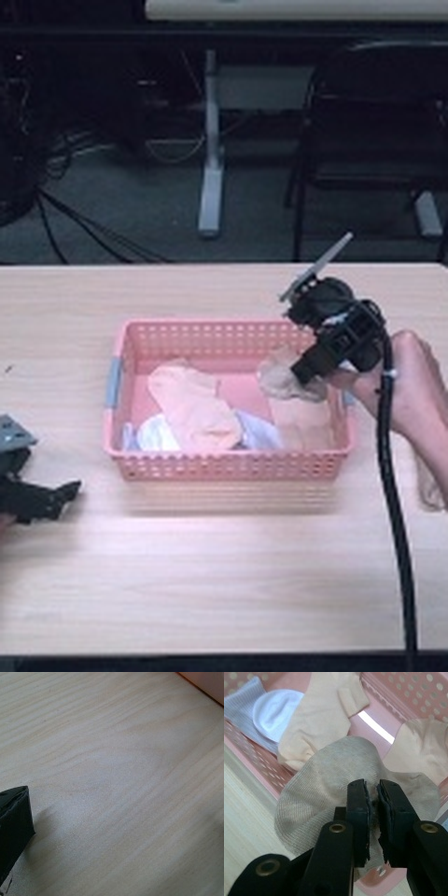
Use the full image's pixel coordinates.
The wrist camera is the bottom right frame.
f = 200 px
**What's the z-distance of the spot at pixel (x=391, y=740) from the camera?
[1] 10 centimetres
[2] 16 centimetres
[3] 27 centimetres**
3

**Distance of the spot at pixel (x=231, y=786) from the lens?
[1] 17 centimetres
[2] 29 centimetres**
2

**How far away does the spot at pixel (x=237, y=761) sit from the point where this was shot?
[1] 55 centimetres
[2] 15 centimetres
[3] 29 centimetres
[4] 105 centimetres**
3

